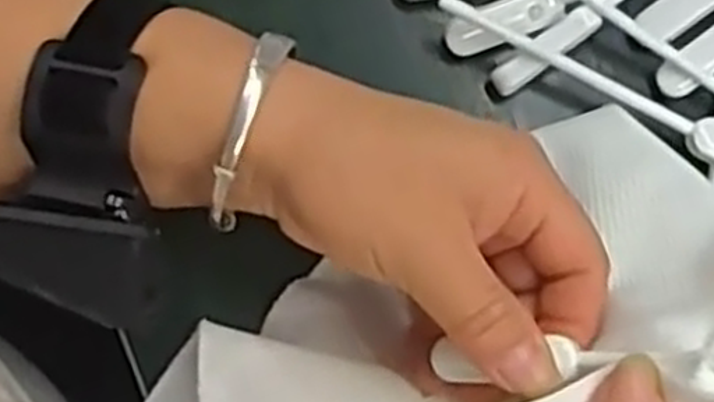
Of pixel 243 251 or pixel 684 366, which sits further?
pixel 243 251

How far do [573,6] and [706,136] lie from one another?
66 mm

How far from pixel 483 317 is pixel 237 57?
0.357 feet

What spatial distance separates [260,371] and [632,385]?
0.394 ft

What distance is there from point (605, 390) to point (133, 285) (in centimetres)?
14.1

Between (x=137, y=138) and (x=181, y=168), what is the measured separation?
1.7cm

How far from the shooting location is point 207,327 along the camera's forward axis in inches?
14.30

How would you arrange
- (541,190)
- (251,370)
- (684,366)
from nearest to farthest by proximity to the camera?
(684,366)
(541,190)
(251,370)

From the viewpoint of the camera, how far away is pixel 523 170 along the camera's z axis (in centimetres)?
30.9

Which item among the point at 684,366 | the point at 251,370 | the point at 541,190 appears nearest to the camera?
the point at 684,366

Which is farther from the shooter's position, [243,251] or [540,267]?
[243,251]

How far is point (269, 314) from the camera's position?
0.370 m

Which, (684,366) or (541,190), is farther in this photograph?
(541,190)

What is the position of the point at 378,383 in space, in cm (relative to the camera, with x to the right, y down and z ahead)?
(0.7, 5.8, 33.7)

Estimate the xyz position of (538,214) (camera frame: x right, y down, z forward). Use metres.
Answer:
(0.053, 0.004, 0.310)

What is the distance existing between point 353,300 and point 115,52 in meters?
0.120

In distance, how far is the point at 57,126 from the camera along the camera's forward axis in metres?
0.319

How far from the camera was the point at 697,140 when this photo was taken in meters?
0.376

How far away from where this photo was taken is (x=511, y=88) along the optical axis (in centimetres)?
38.1

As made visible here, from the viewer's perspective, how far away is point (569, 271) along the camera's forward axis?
0.315 meters

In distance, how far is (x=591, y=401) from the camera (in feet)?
0.962

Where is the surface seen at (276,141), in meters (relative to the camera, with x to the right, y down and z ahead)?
(-0.024, -0.017, 0.308)

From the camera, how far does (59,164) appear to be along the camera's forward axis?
0.330m
